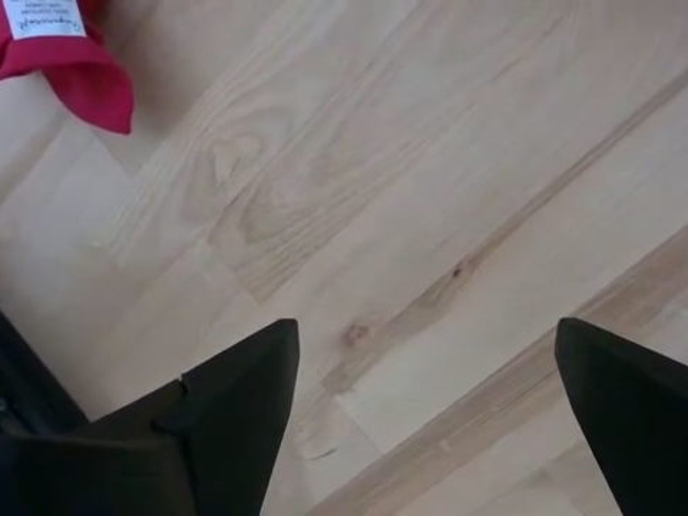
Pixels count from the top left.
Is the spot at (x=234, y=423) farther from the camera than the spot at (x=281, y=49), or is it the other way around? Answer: The spot at (x=281, y=49).
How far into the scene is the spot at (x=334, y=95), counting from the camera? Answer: Approximately 209 millimeters.
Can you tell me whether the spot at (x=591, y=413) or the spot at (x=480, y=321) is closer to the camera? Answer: The spot at (x=591, y=413).
